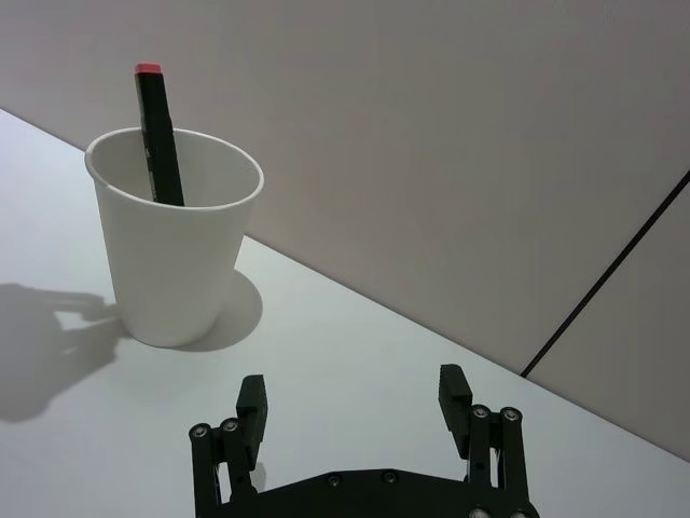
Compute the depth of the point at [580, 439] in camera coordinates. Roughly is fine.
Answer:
12 inches
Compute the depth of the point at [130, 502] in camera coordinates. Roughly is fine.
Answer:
8 inches
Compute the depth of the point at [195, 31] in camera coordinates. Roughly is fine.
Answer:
12 inches
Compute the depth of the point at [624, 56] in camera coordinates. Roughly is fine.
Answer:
9 inches
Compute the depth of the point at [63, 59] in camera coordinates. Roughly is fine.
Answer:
15 inches
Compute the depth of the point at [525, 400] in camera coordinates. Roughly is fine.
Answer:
12 inches
